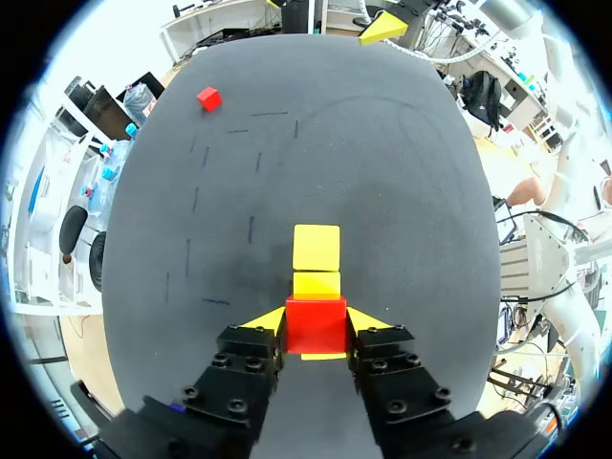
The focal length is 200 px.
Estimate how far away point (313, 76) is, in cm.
29.1
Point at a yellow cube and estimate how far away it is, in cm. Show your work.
Pixel: (316, 241)
Endpoints: (316, 225), (316, 270)
Size in pixels = 270 - 225 = 45 px
Actual size ~ 3.0 cm
Depth = focal length * actual size / size in pixels = 200 * 3.0 / 45 = 13.3 cm
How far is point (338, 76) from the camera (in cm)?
29.4
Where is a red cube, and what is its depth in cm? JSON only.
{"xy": [316, 322], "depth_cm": 9.9}
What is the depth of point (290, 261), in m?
0.22
